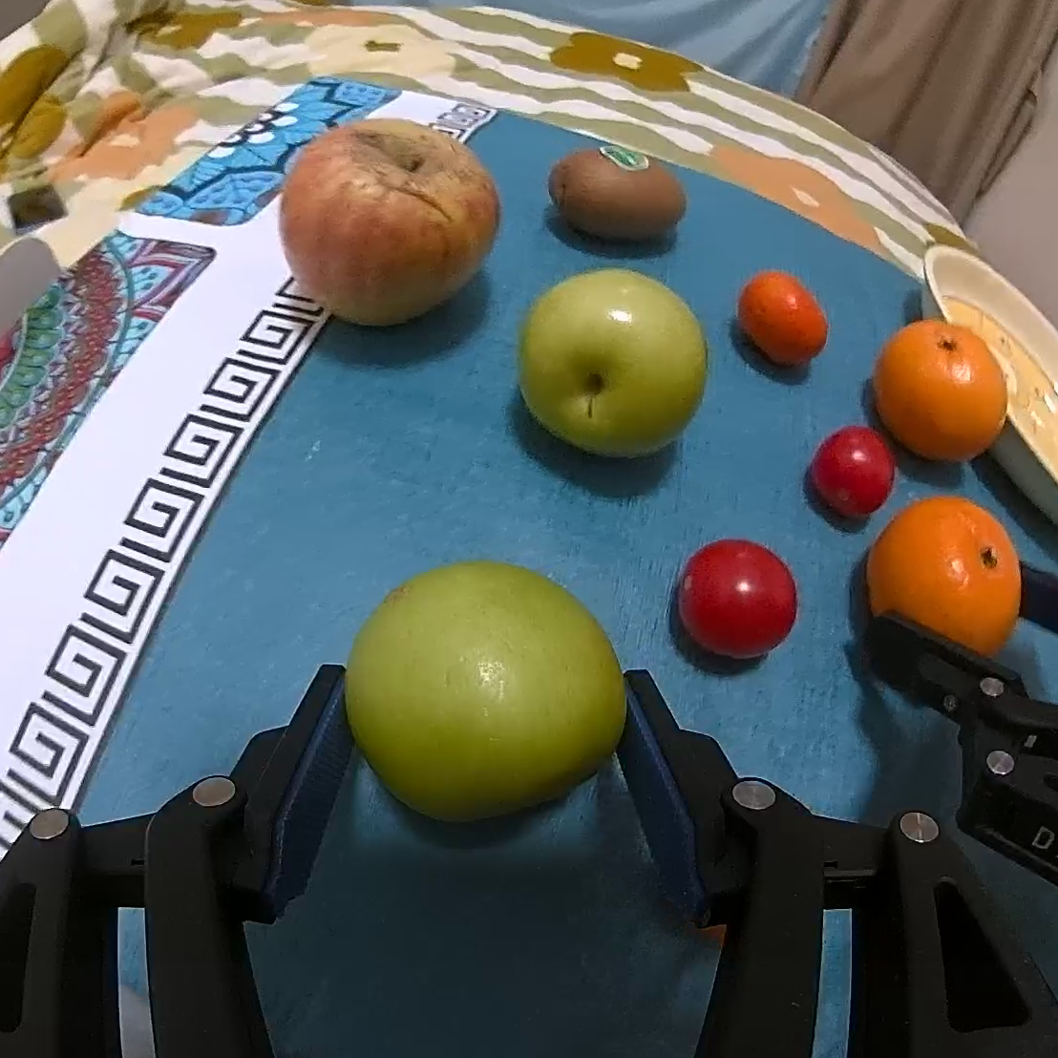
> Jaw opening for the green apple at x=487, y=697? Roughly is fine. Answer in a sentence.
I'd estimate 0.05 meters.
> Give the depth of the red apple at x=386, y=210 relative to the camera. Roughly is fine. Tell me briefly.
0.14 meters or so.
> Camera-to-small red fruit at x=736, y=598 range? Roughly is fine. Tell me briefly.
Around 0.13 meters.
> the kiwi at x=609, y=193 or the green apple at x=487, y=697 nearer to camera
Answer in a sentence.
The green apple is the nearer one.
